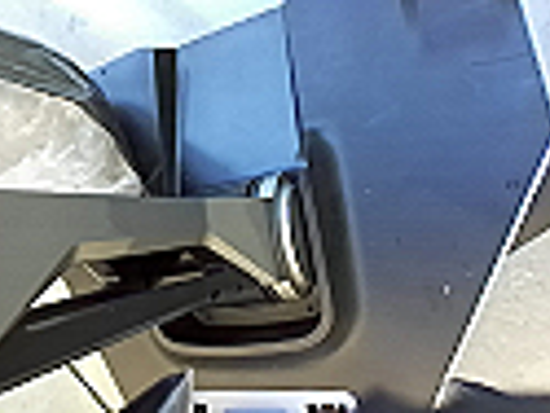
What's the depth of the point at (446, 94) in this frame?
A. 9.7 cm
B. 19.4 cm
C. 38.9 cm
C
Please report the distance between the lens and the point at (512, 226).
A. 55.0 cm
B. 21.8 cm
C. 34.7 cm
C
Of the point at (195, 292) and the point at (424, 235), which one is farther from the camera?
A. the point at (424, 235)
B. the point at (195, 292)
A
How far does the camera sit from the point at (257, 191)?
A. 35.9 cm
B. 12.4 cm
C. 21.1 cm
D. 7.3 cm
A
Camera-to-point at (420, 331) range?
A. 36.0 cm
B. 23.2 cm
A
